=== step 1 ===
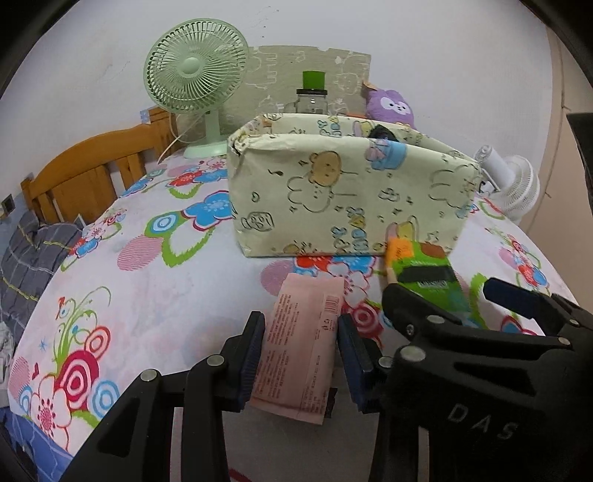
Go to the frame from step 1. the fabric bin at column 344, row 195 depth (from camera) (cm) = 14.5
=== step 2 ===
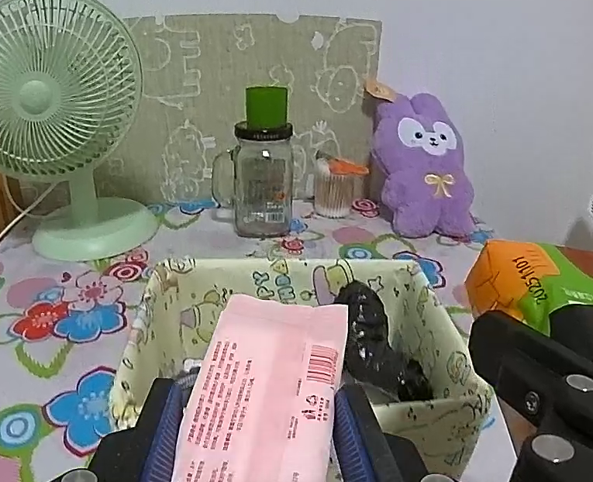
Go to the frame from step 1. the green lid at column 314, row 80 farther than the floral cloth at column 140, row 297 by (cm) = 24.1
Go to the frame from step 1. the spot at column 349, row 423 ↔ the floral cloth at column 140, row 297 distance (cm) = 17.0
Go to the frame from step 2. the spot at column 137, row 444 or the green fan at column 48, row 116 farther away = green fan at column 48, row 116
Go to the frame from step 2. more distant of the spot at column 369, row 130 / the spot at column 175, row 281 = spot at column 369, row 130
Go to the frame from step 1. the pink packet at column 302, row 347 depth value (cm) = 10.7
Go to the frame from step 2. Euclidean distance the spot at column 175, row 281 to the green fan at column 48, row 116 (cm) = 23.7
